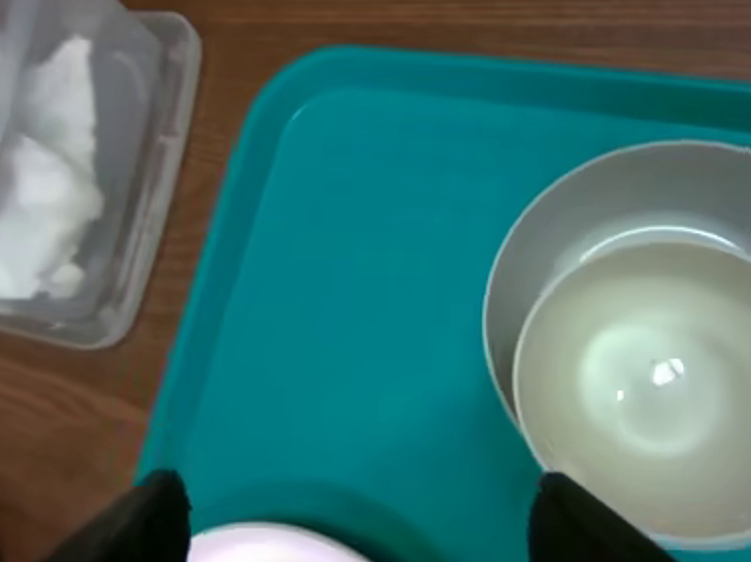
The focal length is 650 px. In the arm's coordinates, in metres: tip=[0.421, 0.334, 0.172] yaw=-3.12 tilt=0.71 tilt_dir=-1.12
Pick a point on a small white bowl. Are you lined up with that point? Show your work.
Small white bowl: pixel (672, 391)
Where the gripper would land, going straight down: (509, 442)
Gap right in the image: about 0.060 m
Gap up in the image: about 0.020 m
Image right, in the arm's axes = (cos(yaw), sin(yaw)) = (cos(-3.12), sin(-3.12)) = (-1.000, -0.022)
Image up, in the arm's axes = (-sin(yaw), cos(yaw)) = (0.022, -1.000)
Move = gap right * image right + gap up * image up = 0.060 * (-1.000, -0.022) + 0.020 * (0.022, -1.000) = (-0.060, -0.021) m
Goal = tip + move = (0.421, 0.334) + (-0.060, -0.021) = (0.361, 0.313) m
Length of the move = sqrt((-0.060)^2 + (-0.021)^2) = 0.064 m
Lined up (within 0.02 m)? 0.064 >= 0.02, so no
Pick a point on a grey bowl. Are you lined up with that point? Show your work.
Grey bowl: pixel (682, 192)
Where the gripper would land, going straight down: (509, 442)
Gap right in the image: about 0.067 m
Gap up in the image: about 0.087 m
Image right, in the arm's axes = (cos(yaw), sin(yaw)) = (cos(-3.12), sin(-3.12)) = (-1.000, -0.022)
Image up, in the arm's axes = (-sin(yaw), cos(yaw)) = (0.022, -1.000)
Move = gap right * image right + gap up * image up = 0.067 * (-1.000, -0.022) + 0.087 * (0.022, -1.000) = (-0.065, -0.088) m
Goal = tip + move = (0.421, 0.334) + (-0.065, -0.088) = (0.356, 0.246) m
Length of the move = sqrt((-0.065)^2 + (-0.088)^2) = 0.109 m
Lined up (within 0.02 m)? 0.109 >= 0.02, so no
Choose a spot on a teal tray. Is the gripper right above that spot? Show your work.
Teal tray: pixel (345, 272)
Where the gripper would land, going straight down: (509, 442)
Gap right in the image: about -0.072 m
Gap up in the image: about 0.076 m
Image right, in the arm's axes = (cos(yaw), sin(yaw)) = (cos(-3.12), sin(-3.12)) = (-1.000, -0.022)
Image up, in the arm's axes = (-sin(yaw), cos(yaw)) = (0.022, -1.000)
Move = gap right * image right + gap up * image up = -0.072 * (-1.000, -0.022) + 0.076 * (0.022, -1.000) = (0.074, -0.074) m
Goal = tip + move = (0.421, 0.334) + (0.074, -0.074) = (0.495, 0.260) m
Length of the move = sqrt(0.074^2 + (-0.074)^2) = 0.105 m
Lined up (within 0.02 m)? 0.105 >= 0.02, so no
